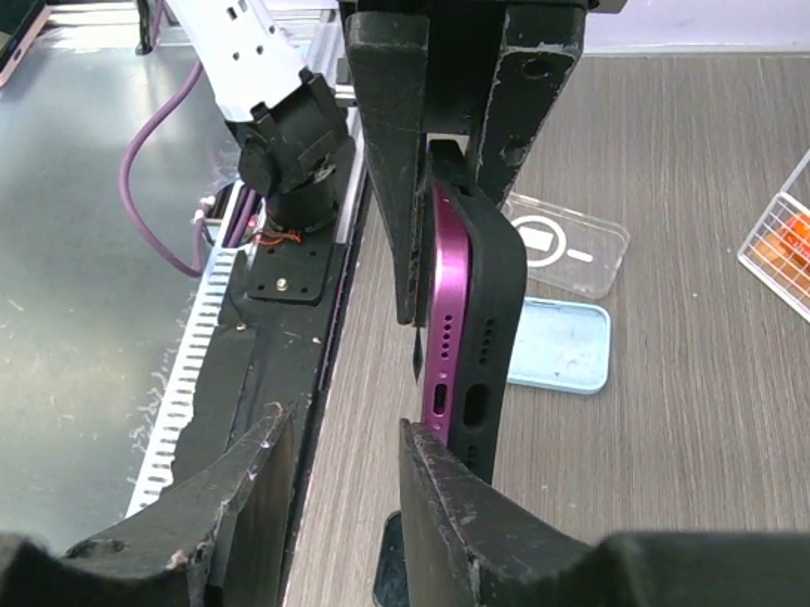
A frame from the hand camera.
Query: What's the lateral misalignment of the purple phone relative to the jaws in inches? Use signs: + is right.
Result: 1
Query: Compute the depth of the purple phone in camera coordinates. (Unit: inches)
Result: 6
